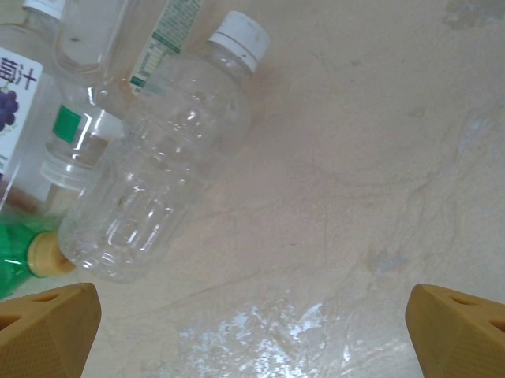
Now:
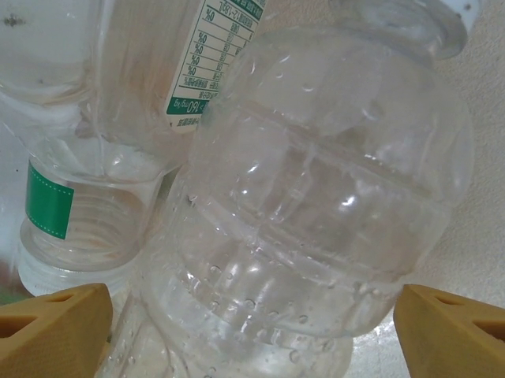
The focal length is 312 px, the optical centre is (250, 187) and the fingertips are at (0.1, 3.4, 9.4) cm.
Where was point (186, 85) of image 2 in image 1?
[139, 72]
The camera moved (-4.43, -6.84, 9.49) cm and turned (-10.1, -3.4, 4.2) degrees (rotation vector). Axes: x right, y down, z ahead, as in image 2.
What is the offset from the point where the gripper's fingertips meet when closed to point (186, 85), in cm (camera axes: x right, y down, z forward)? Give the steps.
In image 1: (139, 72)
Lens distortion: small
Corrected for the turn = (139, 72) rotated by (10.1, 3.4, -4.2) degrees = (141, 16)
Parallax in y = 16 − 85 = -69 px
Pixels from centre = 16 − 187 = -171 px
Depth = (focal length × move down − pixels from centre × move ahead) ÷ parallax = (312 × (-6.84) − (-171) × 9.49) ÷ (-69) = (-2134.08 − (-1622.79)) ÷ (-69) = -511.29 ÷ (-69) = 7.4 cm
Right of the camera = (x − centre x) × depth ÷ focal length = (186 − 250) × 7.4 ÷ 312 = -1.5 cm
Down from the camera = (y − centre y) × depth ÷ focal length = (85 − 187) × 7.4 ÷ 312 = -2.4 cm
From the fingertips = (right, down, depth) − fingertips = (-1.5, -2.4, 7.4) − (0.1, 3.4, 9.4) = (-1.6, -5.8, -2.0) cm
Is that point where the fingertips would close? no
